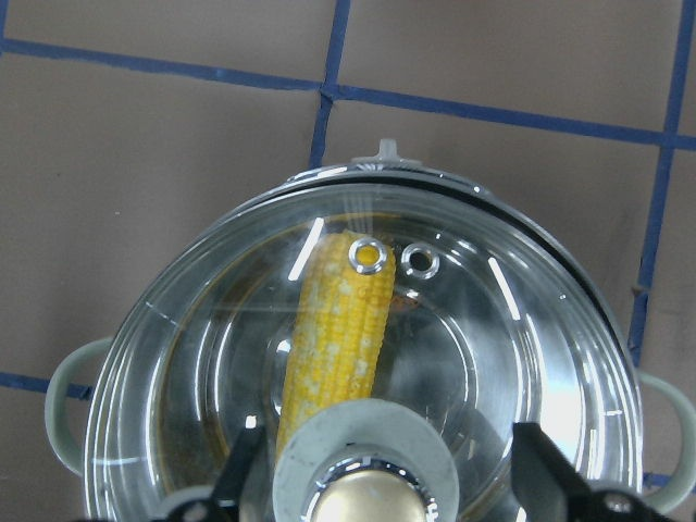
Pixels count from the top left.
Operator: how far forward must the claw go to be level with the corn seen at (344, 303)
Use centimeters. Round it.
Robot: 10 cm
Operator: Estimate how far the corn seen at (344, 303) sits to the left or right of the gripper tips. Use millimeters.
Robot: 16 mm to the left
